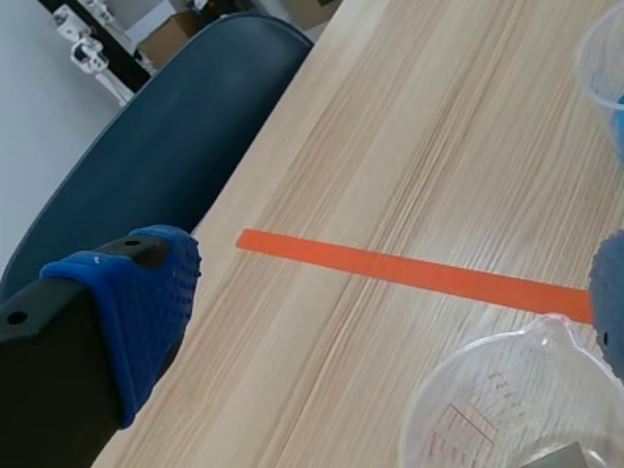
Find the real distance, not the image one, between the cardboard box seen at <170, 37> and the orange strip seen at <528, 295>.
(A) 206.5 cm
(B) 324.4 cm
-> A
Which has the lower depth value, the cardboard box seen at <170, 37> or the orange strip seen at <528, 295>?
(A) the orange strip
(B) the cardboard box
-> A
